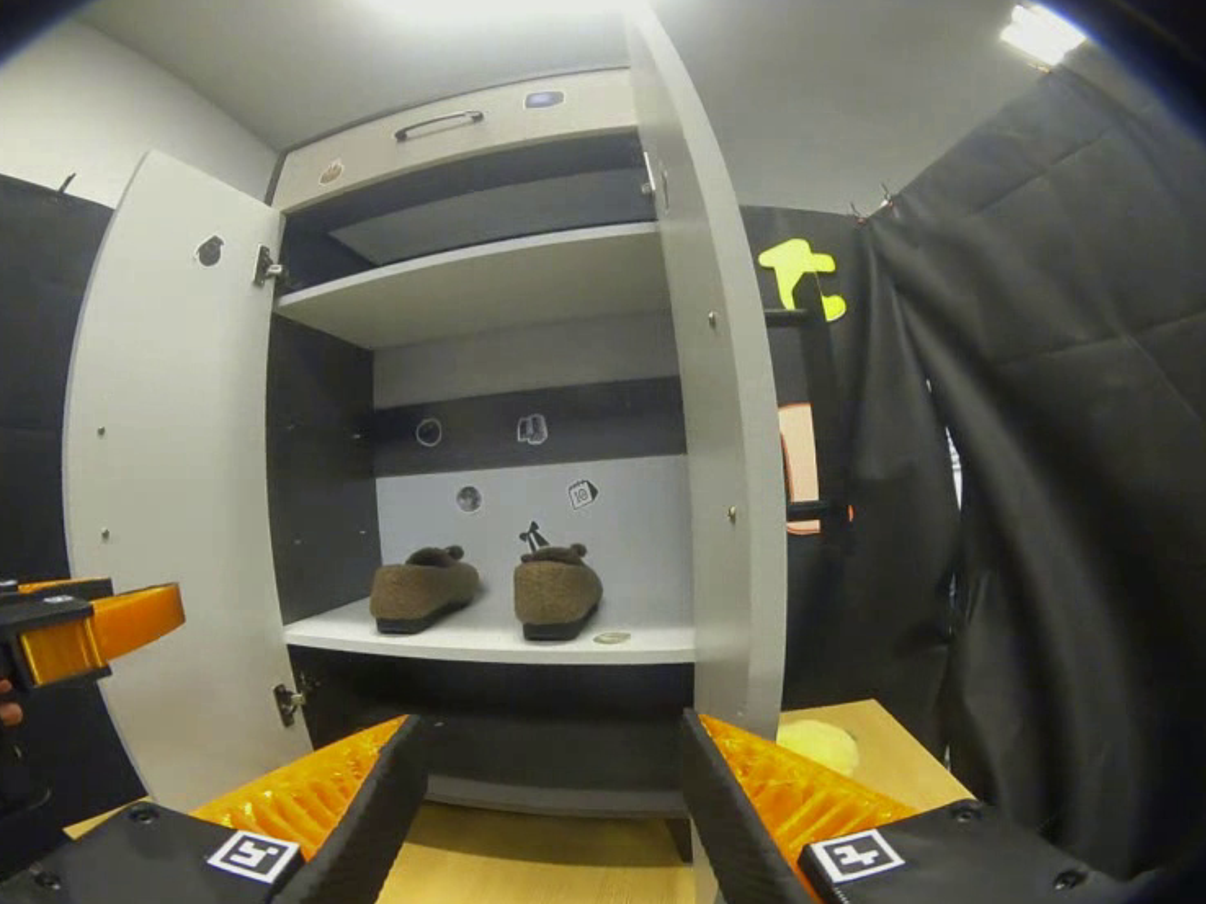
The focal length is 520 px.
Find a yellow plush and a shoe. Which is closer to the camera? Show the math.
Yellow plush: at (817, 739), depth ≈ 58.0 cm
Shoe: at (556, 584), depth ≈ 49.2 cm
Comparison: 49.2 < 58.0
Answer: shoe
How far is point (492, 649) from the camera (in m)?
0.479
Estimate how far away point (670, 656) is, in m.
0.437
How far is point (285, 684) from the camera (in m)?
0.495
